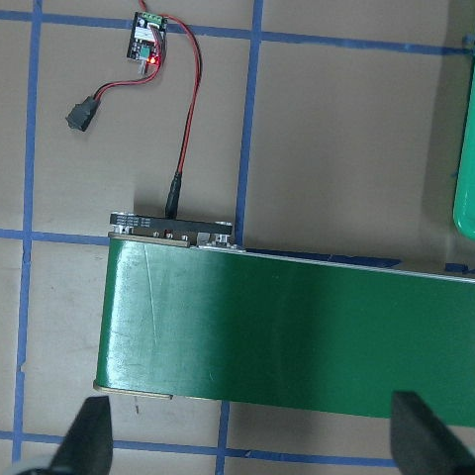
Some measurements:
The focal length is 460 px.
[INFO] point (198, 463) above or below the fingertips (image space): below
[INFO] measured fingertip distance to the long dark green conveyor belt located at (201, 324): 11.6 inches
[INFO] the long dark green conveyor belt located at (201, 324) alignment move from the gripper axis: left by 1.0 inches, down by 2.3 inches
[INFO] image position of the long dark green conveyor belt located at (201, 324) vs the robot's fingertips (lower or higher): higher
